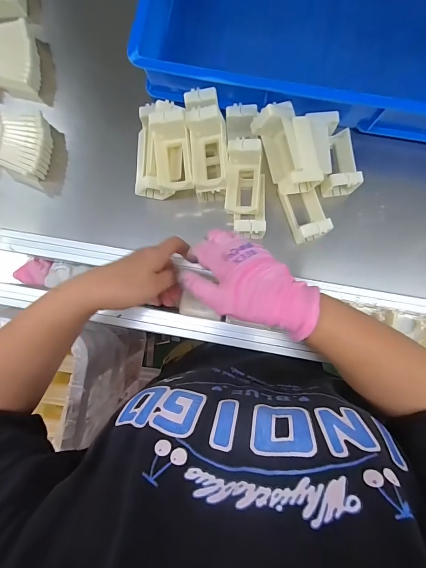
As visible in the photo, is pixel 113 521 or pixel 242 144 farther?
pixel 242 144

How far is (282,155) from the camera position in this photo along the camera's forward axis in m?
0.512

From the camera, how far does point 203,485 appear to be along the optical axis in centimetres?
21.1

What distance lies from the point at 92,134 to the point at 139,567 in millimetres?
1994

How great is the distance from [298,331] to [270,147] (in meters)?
0.355

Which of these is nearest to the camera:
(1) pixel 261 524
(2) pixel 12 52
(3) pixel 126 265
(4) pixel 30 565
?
(4) pixel 30 565

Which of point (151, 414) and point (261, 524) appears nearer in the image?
point (261, 524)

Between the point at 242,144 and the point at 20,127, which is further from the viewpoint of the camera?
the point at 20,127

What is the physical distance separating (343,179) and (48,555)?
528 millimetres

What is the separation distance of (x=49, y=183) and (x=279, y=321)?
0.509m

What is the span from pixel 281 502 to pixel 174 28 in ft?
2.335

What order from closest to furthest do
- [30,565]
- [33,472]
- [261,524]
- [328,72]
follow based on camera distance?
[30,565] → [261,524] → [33,472] → [328,72]

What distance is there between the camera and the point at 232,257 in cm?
29.7

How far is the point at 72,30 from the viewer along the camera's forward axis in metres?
1.503

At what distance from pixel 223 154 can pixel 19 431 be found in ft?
1.394

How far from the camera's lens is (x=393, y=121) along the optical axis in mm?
538

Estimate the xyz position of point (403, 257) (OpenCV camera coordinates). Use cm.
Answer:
(33.8, -4.7, 55.0)

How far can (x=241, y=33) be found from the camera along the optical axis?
58.8 centimetres

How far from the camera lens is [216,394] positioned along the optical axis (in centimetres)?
27.4

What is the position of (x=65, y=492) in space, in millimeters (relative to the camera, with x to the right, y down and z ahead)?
(-95, 135, 200)

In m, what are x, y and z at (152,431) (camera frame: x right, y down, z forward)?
(-0.046, 0.113, 0.238)

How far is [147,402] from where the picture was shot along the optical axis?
10.56 inches

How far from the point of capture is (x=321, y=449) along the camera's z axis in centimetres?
22.4
